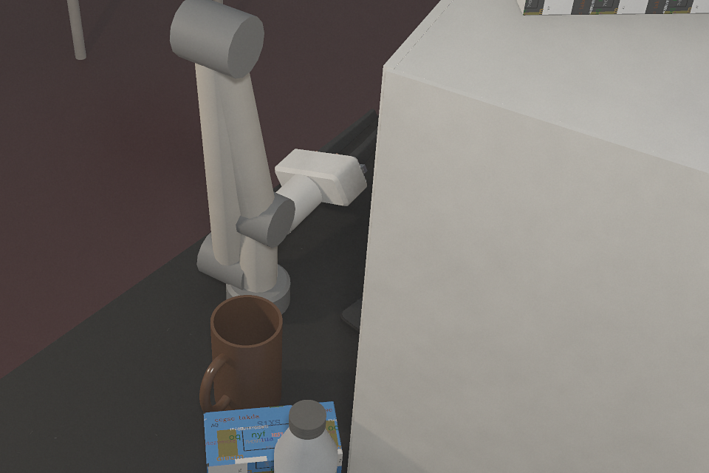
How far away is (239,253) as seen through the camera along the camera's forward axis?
1084mm

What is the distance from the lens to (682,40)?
652mm

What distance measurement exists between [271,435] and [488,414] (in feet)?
0.80

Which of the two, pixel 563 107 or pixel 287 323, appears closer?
pixel 563 107

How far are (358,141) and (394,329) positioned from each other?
65.4 centimetres

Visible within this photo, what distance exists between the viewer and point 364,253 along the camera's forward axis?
121.1 cm

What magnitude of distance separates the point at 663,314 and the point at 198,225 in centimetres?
172.3

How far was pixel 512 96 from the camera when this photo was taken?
1.953ft

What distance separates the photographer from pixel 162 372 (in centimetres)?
106.1

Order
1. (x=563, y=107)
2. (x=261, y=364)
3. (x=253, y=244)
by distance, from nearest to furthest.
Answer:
(x=563, y=107) < (x=261, y=364) < (x=253, y=244)

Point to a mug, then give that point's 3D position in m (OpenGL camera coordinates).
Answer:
(244, 364), at (-0.104, -0.120, -0.964)

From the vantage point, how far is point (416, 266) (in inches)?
27.37

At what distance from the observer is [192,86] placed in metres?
2.65

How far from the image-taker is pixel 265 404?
39.95 inches

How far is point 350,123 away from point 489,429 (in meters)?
1.86

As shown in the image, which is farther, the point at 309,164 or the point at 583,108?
the point at 309,164

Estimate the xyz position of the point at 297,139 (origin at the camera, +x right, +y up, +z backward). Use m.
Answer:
(-0.140, 0.237, -2.511)

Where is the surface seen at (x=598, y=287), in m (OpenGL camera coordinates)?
(0.151, -0.032, -0.635)
